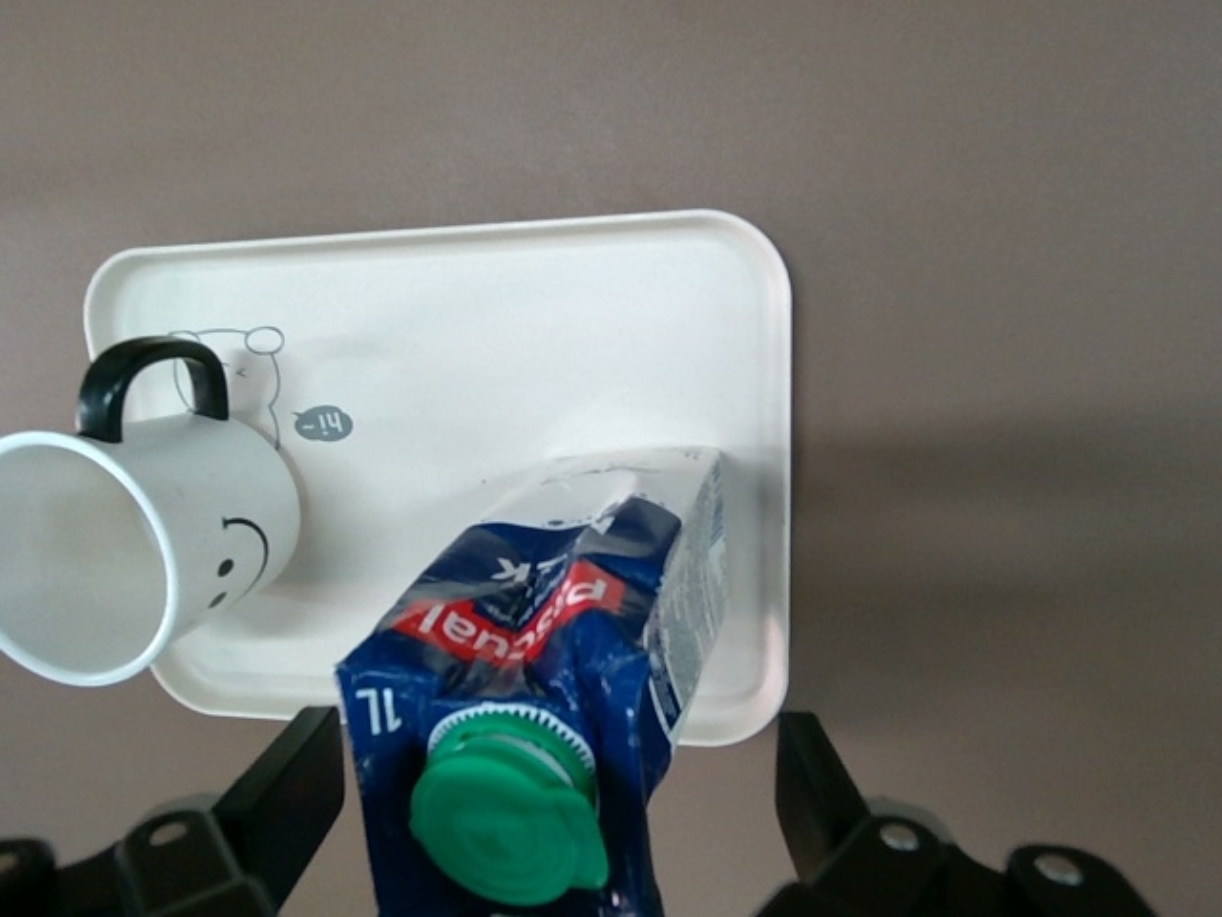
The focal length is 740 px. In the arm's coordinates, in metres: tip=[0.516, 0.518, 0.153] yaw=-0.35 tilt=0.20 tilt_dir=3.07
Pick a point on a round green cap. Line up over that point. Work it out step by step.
Round green cap: at (503, 797)
Spot straight below the gripper: (567, 730)
Error right in the picture ≈ 0.001 m
Error up in the picture ≈ 0.014 m (as if seen from straight overhead; perspective puts the point's pixel below the landing spot)
Picture right, in the arm's axes = (cos(yaw), sin(yaw)) = (cos(-0.35), sin(-0.35)) = (0.939, -0.343)
Picture up, in the arm's axes = (-sin(yaw), cos(yaw)) = (0.343, 0.939)
Move = error right · picture right + error up · picture up = 0.001 · (0.939, -0.343) + 0.014 · (0.343, 0.939) = (0.006, 0.013) m
Target = tip + move = (0.516, 0.518) + (0.006, 0.013) = (0.522, 0.531) m
Length of the move = √(0.006² + 0.013²) = 0.014 m
Already lined up (within 0.02 m)? 0.014 < 0.02, so yes
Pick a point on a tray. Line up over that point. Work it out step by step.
Tray: at (413, 363)
Spot straight below the gripper: (567, 730)
Error right in the picture ≈ -0.103 m
Error up in the picture ≈ 0.075 m
Picture right, in the arm's axes = (cos(yaw), sin(yaw)) = (cos(-0.35), sin(-0.35)) = (0.939, -0.343)
Picture up, in the arm's axes = (-sin(yaw), cos(yaw)) = (0.343, 0.939)
Move = error right · picture right + error up · picture up = -0.103 · (0.939, -0.343) + 0.075 · (0.343, 0.939) = (-0.071, 0.106) m
Target = tip + move = (0.516, 0.518) + (-0.071, 0.106) = (0.445, 0.624) m
Length of the move = √((-0.071)² + 0.106²) = 0.128 m
Already lined up (within 0.02 m)? 0.128 ≥ 0.02, so no
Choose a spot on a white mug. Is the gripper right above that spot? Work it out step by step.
White mug: at (90, 549)
Spot straight below the gripper: (567, 730)
Error right in the picture ≈ -0.235 m
Error up in the picture ≈ -0.001 m
Picture right, in the arm's axes = (cos(yaw), sin(yaw)) = (cos(-0.35), sin(-0.35)) = (0.939, -0.343)
Picture up, in the arm's axes = (-sin(yaw), cos(yaw)) = (0.343, 0.939)
Move = error right · picture right + error up · picture up = -0.235 · (0.939, -0.343) + (-0.001) · (0.343, 0.939) = (-0.221, 0.080) m
Target = tip + move = (0.516, 0.518) + (-0.221, 0.080) = (0.295, 0.598) m
Length of the move = √((-0.221)² + 0.080²) = 0.235 m
Lined up (within 0.02 m)? 0.235 ≥ 0.02, so no
